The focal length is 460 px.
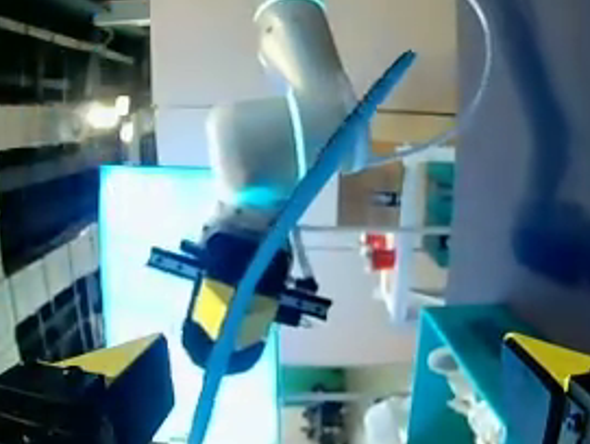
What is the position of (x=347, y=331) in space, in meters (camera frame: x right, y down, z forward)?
(0.299, 0.654, 2.665)

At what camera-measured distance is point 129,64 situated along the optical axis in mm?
6562

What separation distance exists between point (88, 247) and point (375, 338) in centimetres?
521.3

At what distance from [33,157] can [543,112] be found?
5.759 m

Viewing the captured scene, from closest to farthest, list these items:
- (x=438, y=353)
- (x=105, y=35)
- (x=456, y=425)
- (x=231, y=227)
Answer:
(x=231, y=227) → (x=438, y=353) → (x=456, y=425) → (x=105, y=35)

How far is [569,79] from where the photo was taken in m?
0.491

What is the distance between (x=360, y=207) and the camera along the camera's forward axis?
5.945 feet

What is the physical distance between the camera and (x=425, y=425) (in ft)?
2.525

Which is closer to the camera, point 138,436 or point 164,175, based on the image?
point 138,436

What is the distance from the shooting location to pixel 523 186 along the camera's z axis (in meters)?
0.641

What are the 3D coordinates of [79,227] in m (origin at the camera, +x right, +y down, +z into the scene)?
(-3.144, 0.148, 6.215)

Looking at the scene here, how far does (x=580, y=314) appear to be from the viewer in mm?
472

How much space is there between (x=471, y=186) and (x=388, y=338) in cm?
196.3

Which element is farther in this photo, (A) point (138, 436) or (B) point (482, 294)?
(B) point (482, 294)

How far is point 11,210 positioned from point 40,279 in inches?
42.27

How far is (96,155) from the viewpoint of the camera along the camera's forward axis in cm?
639.4

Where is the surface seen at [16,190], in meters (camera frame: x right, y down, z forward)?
(-3.346, -0.277, 4.791)

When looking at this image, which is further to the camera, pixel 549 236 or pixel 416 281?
pixel 416 281

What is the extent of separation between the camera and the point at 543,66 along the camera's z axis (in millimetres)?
559

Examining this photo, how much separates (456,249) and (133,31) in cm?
666.1

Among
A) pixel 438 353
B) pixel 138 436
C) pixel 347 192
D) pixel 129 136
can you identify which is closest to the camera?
pixel 138 436

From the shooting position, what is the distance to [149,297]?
5.218ft

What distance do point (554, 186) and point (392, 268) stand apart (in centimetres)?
143.4
